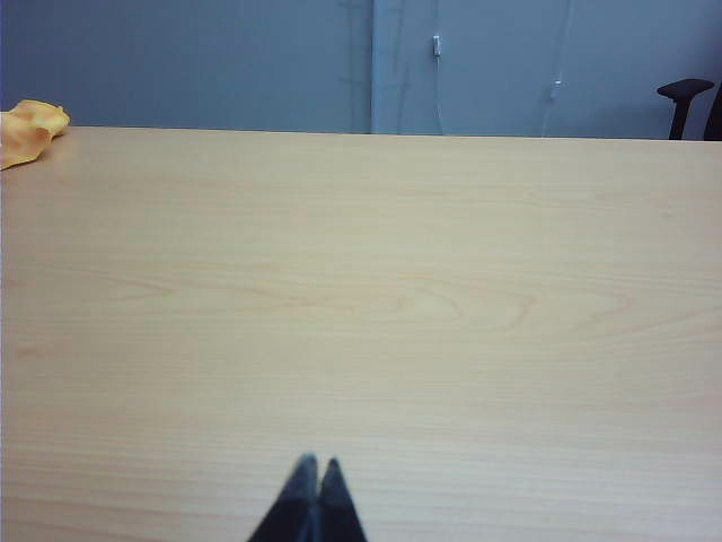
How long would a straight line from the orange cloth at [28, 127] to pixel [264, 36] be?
It's about 121.8 centimeters.
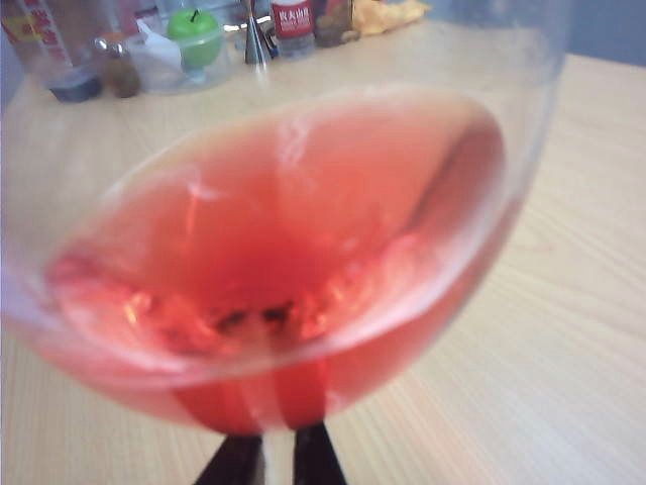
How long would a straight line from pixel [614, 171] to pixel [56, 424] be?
It's about 41.6 centimeters.
